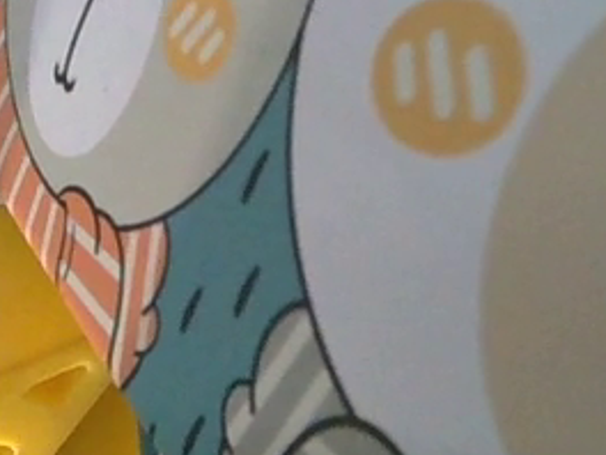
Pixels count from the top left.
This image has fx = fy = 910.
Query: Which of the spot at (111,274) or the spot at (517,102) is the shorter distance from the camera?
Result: That would be the spot at (517,102).
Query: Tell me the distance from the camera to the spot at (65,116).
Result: It's about 7.5 cm away.
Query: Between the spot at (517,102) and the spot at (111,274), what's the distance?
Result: That's roughly 3.7 cm.
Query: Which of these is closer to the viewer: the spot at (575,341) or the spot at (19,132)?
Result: Going with the spot at (575,341).
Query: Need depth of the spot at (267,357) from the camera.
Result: Maybe 5.5 cm.
